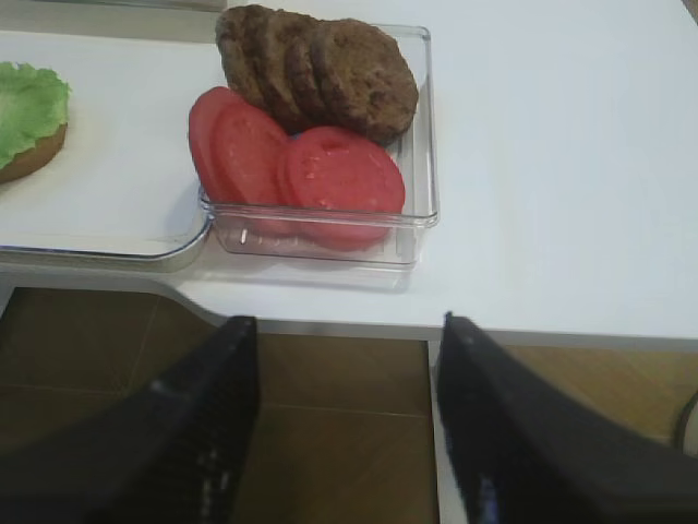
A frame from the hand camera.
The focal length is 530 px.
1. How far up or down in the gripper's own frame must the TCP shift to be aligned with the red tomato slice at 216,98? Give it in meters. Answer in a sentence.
The up/down offset of the red tomato slice at 216,98 from the tool axis, in the gripper's frame, is 0.033 m up.
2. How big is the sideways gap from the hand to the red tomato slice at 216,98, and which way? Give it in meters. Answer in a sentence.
The side-to-side move that centers the gripper on the red tomato slice at 216,98 is 0.078 m left.
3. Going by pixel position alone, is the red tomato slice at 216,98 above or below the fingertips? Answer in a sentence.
In the image, the red tomato slice at 216,98 is above the fingertips.
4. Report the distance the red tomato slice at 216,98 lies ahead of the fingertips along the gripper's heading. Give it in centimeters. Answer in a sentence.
The approach depth from the fingertips to the red tomato slice at 216,98 is about 21.9 cm.
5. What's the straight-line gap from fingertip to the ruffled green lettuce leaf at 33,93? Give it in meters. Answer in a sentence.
Measured from the fingertips, the ruffled green lettuce leaf at 33,93 is 0.365 m away.
